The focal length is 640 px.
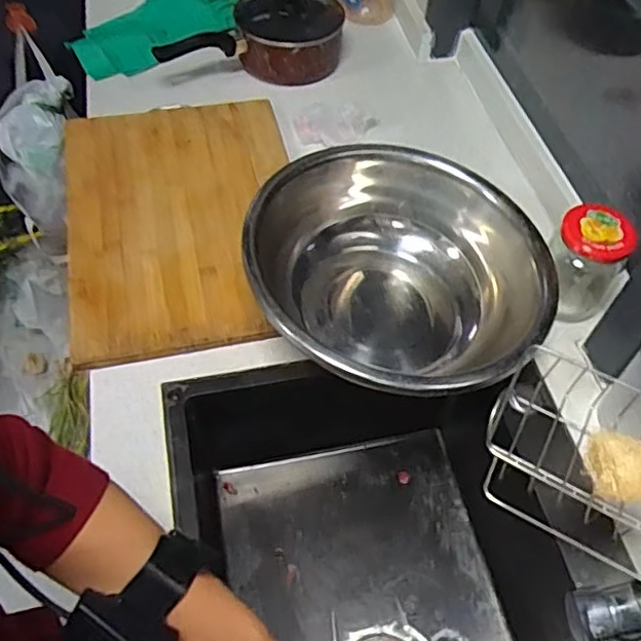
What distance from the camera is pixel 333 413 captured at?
2.610 feet

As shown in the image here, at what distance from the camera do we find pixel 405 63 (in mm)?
1089

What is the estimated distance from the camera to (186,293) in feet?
2.546

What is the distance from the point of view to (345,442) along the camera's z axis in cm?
86.8

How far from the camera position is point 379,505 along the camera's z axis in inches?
33.12

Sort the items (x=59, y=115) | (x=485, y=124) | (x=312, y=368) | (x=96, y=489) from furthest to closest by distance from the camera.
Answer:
(x=59, y=115)
(x=485, y=124)
(x=312, y=368)
(x=96, y=489)

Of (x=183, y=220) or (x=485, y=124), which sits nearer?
(x=183, y=220)

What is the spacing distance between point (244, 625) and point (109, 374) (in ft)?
1.227

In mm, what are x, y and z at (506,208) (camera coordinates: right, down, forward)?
(224, -135, 764)

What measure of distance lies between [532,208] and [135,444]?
65.8cm

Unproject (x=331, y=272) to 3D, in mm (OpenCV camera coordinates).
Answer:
(14, -62, 819)

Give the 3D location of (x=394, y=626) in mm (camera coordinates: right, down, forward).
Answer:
(89, 366, 761)

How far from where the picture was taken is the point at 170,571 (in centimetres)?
43.3

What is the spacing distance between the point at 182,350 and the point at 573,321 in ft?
1.573

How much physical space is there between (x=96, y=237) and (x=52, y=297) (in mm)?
796

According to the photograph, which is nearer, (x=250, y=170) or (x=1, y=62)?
(x=250, y=170)

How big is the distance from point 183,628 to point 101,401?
33.4cm

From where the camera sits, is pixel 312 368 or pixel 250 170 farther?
pixel 250 170

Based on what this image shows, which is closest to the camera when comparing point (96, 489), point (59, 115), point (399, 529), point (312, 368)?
point (96, 489)

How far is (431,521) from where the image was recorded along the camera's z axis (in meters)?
0.828

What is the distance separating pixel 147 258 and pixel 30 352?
85.7 cm

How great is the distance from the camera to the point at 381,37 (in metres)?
1.133

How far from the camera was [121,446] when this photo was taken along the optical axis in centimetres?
67.5
